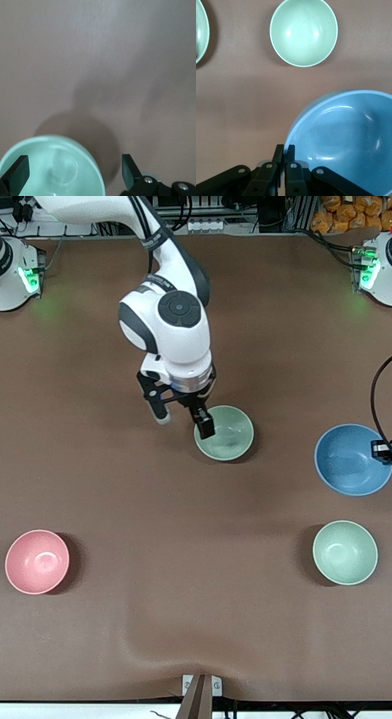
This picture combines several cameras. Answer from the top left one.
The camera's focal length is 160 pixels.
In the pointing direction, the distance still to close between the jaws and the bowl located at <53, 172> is 0.060 m.
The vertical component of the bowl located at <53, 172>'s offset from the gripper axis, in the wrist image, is 0.055 m down.
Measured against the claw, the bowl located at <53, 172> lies left.
